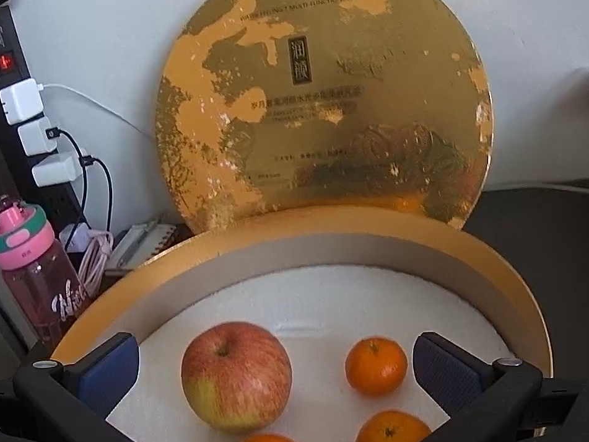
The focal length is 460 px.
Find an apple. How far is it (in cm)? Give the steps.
Location: (235, 369)
Edges: (181, 377), (291, 377)
Size in the image = 291 - 181 = 110 px
Actual size ≈ 7.5 cm
Depth = focal length · actual size / size in the image = 460 · 7.5 / 110 = 31.4 cm
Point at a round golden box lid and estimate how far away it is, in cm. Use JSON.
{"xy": [324, 78], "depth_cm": 43.2}
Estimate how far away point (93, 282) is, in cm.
52.2
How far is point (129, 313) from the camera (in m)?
0.411
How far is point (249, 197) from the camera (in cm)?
48.4
